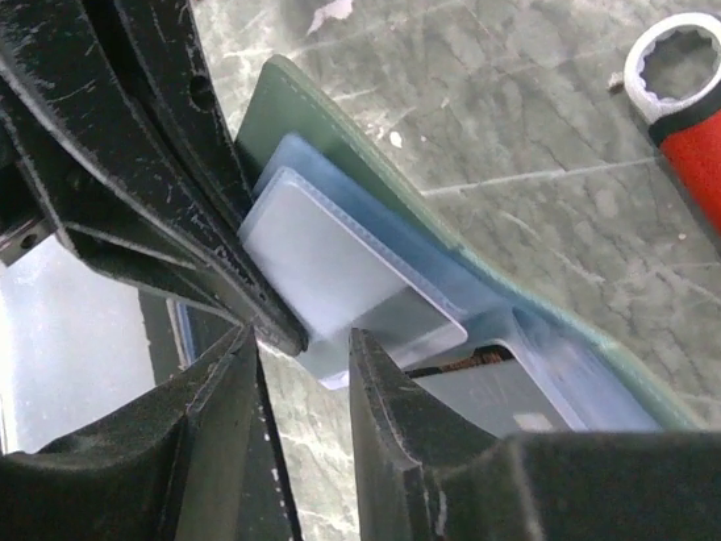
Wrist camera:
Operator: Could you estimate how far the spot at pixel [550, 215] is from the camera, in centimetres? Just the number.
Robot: 21.2
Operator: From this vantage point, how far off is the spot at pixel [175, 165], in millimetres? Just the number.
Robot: 144
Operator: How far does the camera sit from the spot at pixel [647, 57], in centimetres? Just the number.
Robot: 18.4
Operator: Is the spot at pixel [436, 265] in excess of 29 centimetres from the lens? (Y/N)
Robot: N
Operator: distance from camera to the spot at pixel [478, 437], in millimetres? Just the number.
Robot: 79
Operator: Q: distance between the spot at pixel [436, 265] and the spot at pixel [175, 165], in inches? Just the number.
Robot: 2.8
